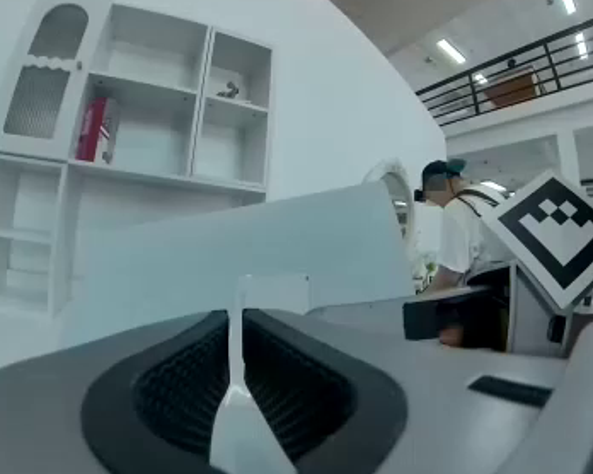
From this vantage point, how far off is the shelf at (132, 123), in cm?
83.2 cm

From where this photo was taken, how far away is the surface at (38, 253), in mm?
681 mm

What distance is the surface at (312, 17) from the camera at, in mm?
1333 mm

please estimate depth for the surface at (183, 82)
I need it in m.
0.939 m

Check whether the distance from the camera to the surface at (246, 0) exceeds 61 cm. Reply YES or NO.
YES

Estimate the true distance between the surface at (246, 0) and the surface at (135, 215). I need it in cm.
133.9 cm

